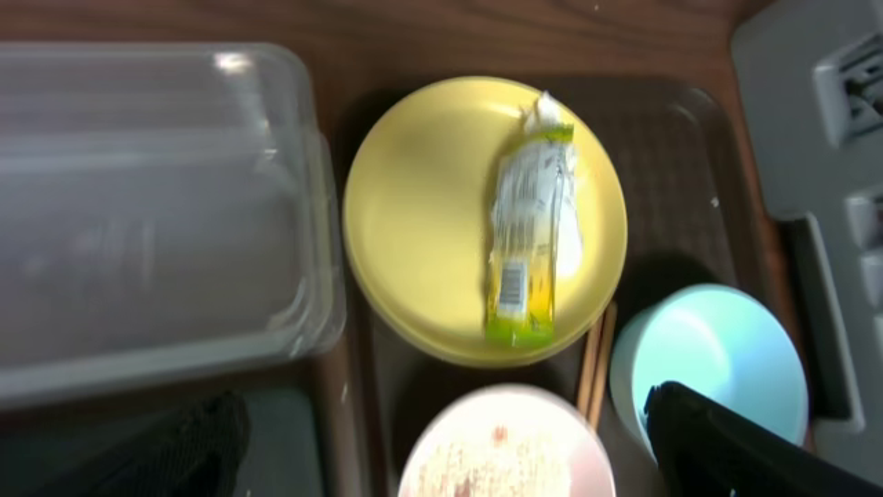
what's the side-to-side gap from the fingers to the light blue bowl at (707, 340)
That's 0.186 m right.

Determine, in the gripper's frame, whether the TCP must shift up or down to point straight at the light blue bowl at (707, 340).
You'd move down.

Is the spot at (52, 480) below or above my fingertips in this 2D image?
The spot at (52, 480) appears below the fingertips in the 2D image.

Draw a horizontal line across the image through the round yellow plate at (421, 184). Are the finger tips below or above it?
The finger tips appear below the round yellow plate at (421, 184) in the image.

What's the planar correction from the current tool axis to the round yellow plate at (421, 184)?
Go 0.015 m left and 0.020 m down.

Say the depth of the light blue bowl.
About 0.315 m from the camera.

